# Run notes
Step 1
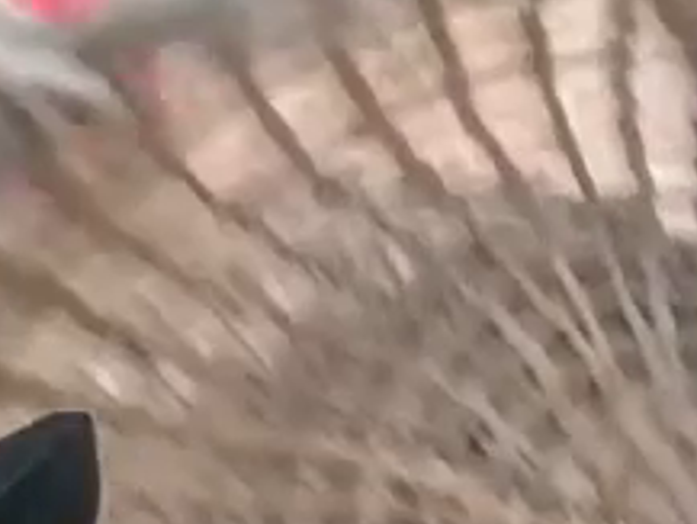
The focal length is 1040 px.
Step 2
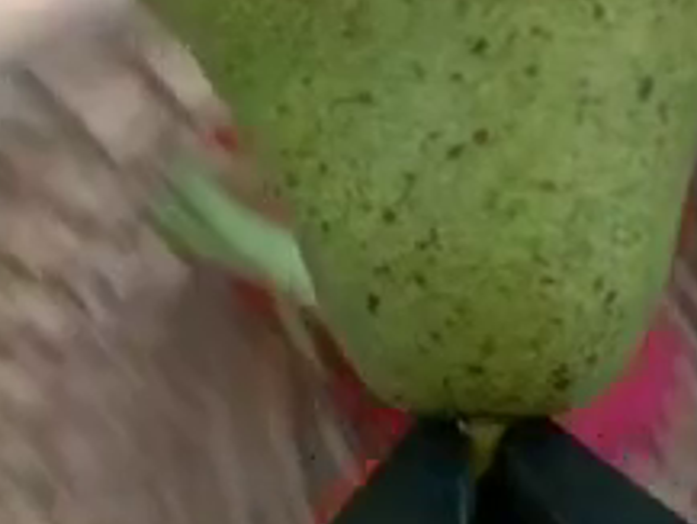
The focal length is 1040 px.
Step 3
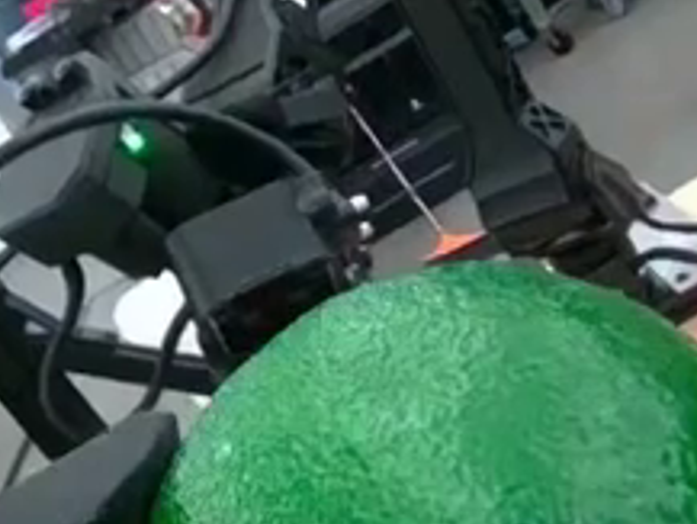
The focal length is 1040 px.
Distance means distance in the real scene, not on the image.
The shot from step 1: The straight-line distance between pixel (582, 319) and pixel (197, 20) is nine inches.
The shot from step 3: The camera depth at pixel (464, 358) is three inches.
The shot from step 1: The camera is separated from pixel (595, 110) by thirteen inches.
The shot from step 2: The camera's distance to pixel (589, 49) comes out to three inches.
